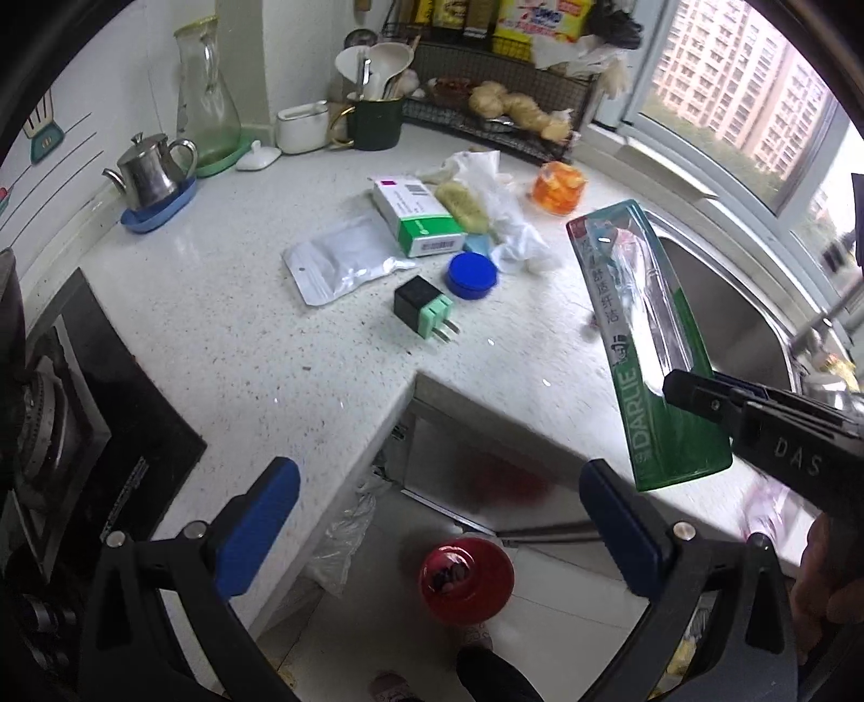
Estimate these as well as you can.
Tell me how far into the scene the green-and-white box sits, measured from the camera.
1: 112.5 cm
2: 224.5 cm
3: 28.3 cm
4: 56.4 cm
3
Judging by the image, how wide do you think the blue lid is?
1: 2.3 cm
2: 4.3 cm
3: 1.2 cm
2
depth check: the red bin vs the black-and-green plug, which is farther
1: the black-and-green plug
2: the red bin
2
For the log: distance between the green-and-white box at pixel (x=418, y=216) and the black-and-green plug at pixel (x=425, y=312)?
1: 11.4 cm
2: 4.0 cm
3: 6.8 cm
1
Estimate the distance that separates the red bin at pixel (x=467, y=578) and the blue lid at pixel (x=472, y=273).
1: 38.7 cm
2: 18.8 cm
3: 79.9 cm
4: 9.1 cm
3
